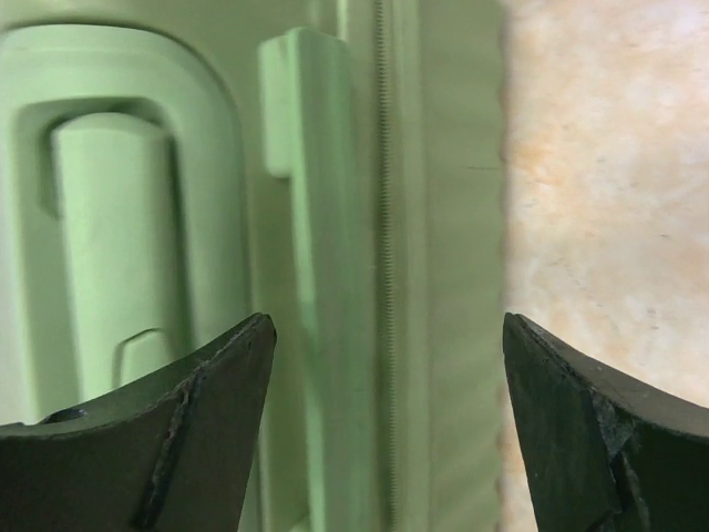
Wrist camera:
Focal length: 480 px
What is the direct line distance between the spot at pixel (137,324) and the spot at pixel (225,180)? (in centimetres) 4.9
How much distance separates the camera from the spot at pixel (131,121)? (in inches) 5.4
